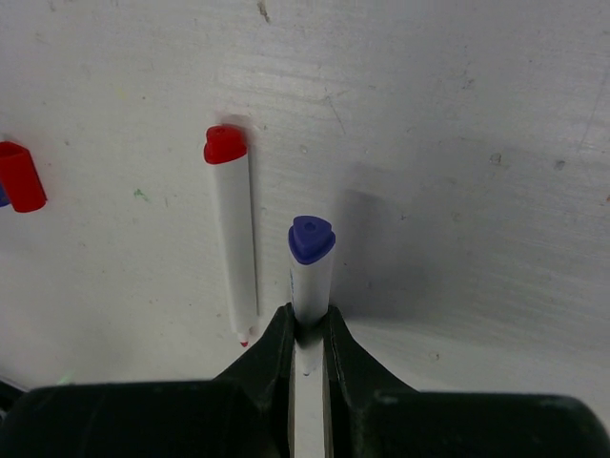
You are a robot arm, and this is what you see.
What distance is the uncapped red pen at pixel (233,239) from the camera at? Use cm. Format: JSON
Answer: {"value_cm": 12.8}
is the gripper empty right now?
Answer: no, it's holding a white pen with a blue end.
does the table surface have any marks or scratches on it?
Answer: yes, there are small marks and scratches scattered across it.
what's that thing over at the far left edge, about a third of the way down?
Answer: it looks like a red pen cap, with a bit of something blue next to it.
